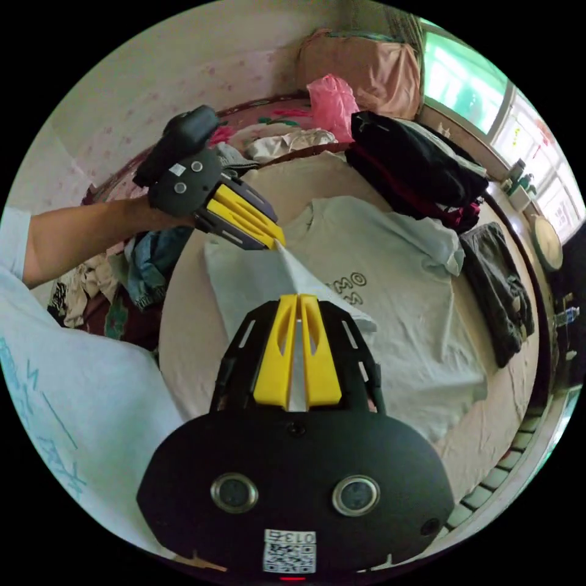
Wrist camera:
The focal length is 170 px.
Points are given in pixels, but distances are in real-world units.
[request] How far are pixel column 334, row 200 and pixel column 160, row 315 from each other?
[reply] 49.3 cm.
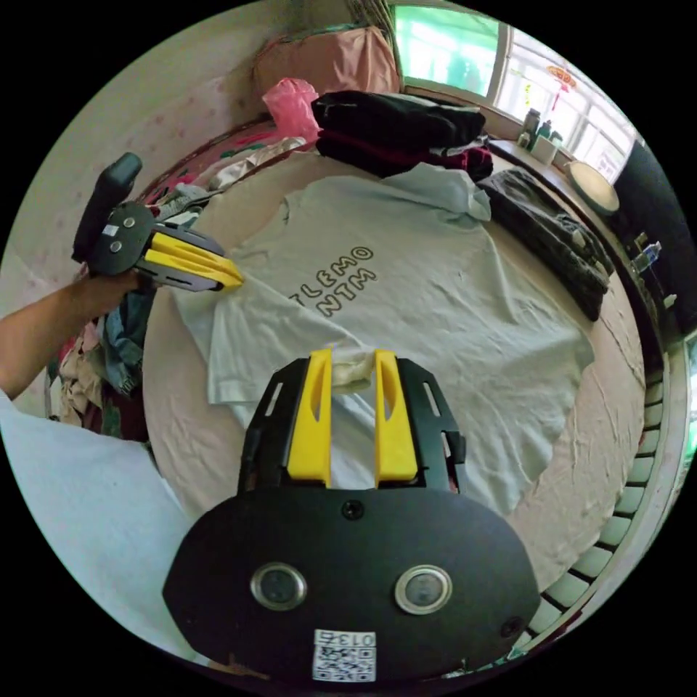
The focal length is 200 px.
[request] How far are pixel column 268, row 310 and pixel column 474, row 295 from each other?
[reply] 24.5 cm.
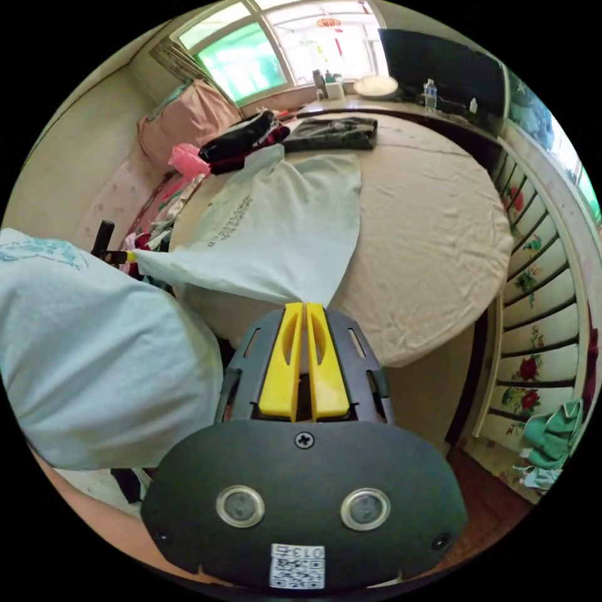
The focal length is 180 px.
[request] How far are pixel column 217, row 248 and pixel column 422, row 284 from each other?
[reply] 46.5 cm.
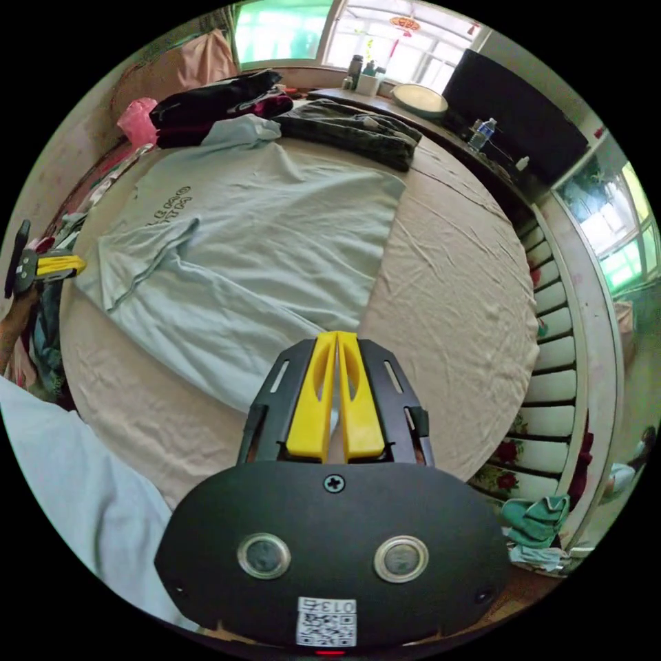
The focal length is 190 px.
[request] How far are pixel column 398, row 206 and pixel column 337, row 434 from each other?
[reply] 35.5 cm.
